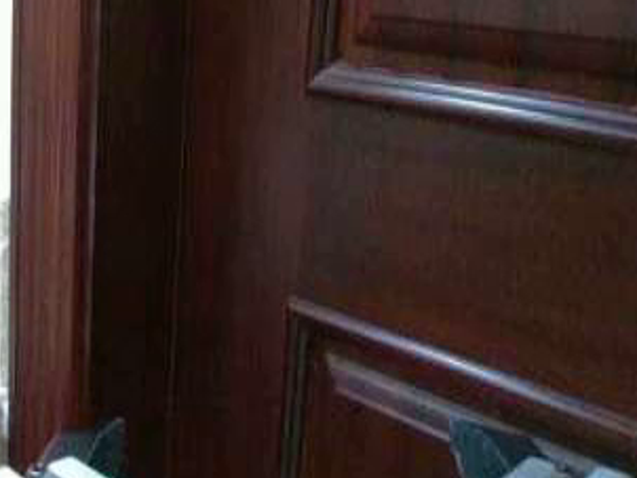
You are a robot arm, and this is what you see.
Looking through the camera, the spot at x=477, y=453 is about 17 cm away.
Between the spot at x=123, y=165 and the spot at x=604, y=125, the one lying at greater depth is the spot at x=123, y=165.
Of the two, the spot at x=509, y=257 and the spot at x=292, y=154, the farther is the spot at x=292, y=154.
